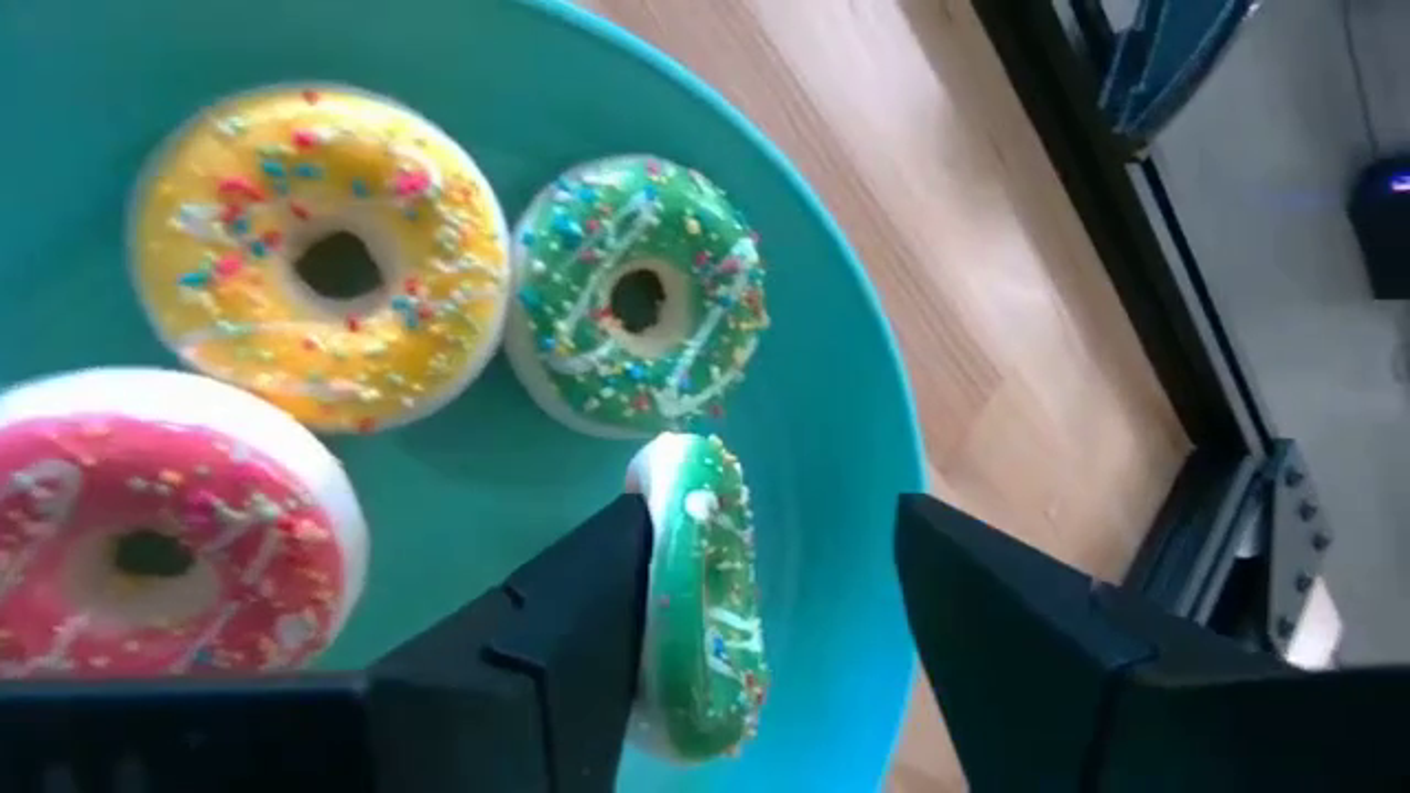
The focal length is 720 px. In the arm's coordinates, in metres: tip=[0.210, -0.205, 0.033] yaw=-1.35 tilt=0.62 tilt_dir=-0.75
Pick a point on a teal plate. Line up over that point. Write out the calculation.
Teal plate: pixel (89, 89)
Going straight down, the gripper lands at: (659, 483)
Gap right in the picture ≈ -0.085 m
Gap up in the picture ≈ 0.055 m
Picture right, in the arm's axes = (cos(yaw), sin(yaw)) = (cos(-1.35), sin(-1.35)) = (0.219, -0.976)
Picture up, in the arm's axes = (-sin(yaw), cos(yaw)) = (0.976, 0.219)
Move = gap right × picture right + gap up × picture up = -0.085 × (0.219, -0.976) + 0.055 × (0.976, 0.219) = (0.035, 0.095) m
New position = tip + move = (0.210, -0.205) + (0.035, 0.095) = (0.245, -0.110) m
Length of the move = √(0.035² + 0.095²) = 0.101 m
Lined up already (within 0.02 m)? 0.101 ≥ 0.02, so no
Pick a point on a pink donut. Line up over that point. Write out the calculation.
Pink donut: pixel (155, 562)
Going straight down, the gripper lands at: (659, 483)
Gap right in the picture ≈ -0.079 m
Gap up in the picture ≈ -0.001 m
Picture right, in the arm's axes = (cos(yaw), sin(yaw)) = (cos(-1.35), sin(-1.35)) = (0.219, -0.976)
Picture up, in the arm's axes = (-sin(yaw), cos(yaw)) = (0.976, 0.219)
Move = gap right × picture right + gap up × picture up = -0.079 × (0.219, -0.976) + (-0.001) × (0.976, 0.219) = (-0.018, 0.077) m
New position = tip + move = (0.210, -0.205) + (-0.018, 0.077) = (0.192, -0.128) m
Length of the move = √((-0.018)² + 0.077²) = 0.079 m
Lined up already (within 0.02 m)? 0.079 ≥ 0.02, so no
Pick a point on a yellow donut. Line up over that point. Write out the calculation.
Yellow donut: pixel (320, 252)
Going straight down, the gripper lands at: (659, 483)
Gap right in the picture ≈ -0.062 m
Gap up in the picture ≈ 0.040 m
Picture right, in the arm's axes = (cos(yaw), sin(yaw)) = (cos(-1.35), sin(-1.35)) = (0.219, -0.976)
Picture up, in the arm's axes = (-sin(yaw), cos(yaw)) = (0.976, 0.219)
Move = gap right × picture right + gap up × picture up = -0.062 × (0.219, -0.976) + 0.040 × (0.976, 0.219) = (0.025, 0.069) m
New position = tip + move = (0.210, -0.205) + (0.025, 0.069) = (0.235, -0.136) m
Length of the move = √(0.025² + 0.069²) = 0.073 m
Lined up already (within 0.02 m)? 0.073 ≥ 0.02, so no
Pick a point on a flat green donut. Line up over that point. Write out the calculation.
Flat green donut: pixel (640, 298)
Going straight down, the gripper lands at: (659, 483)
Gap right in the picture ≈ -0.012 m
Gap up in the picture ≈ 0.035 m
Picture right, in the arm's axes = (cos(yaw), sin(yaw)) = (cos(-1.35), sin(-1.35)) = (0.219, -0.976)
Picture up, in the arm's axes = (-sin(yaw), cos(yaw)) = (0.976, 0.219)
Move = gap right × picture right + gap up × picture up = -0.012 × (0.219, -0.976) + 0.035 × (0.976, 0.219) = (0.032, 0.019) m
New position = tip + move = (0.210, -0.205) + (0.032, 0.019) = (0.242, -0.186) m
Length of the move = √(0.032² + 0.019²) = 0.037 m
Lined up already (within 0.02 m)? 0.037 ≥ 0.02, so no
